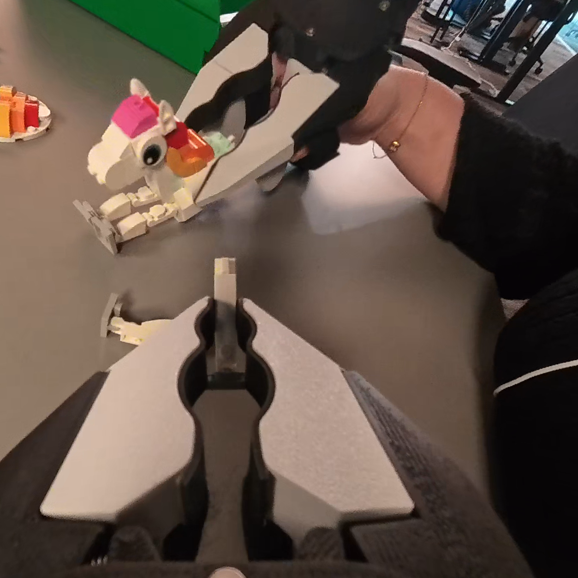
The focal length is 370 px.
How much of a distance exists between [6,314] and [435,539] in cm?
19.1

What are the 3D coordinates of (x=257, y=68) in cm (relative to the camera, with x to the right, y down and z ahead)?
(-2.2, -12.8, 24.2)

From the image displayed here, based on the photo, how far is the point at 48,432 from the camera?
0.221 ft

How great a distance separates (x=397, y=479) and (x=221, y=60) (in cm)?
25.1

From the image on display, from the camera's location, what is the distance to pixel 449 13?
493.5cm

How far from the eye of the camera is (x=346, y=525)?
0.197 feet

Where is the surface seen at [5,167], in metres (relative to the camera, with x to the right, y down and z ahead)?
(-0.180, -0.076, 0.223)

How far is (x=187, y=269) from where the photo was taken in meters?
0.221

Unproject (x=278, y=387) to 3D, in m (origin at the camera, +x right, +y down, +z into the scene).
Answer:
(-0.003, 0.025, 0.089)

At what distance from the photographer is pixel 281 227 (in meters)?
0.280

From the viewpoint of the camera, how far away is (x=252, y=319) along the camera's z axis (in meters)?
0.119

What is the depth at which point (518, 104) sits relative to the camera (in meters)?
1.014

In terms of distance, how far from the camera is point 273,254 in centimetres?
25.6

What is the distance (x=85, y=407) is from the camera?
75 mm

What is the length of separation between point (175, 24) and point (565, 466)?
44.2 cm
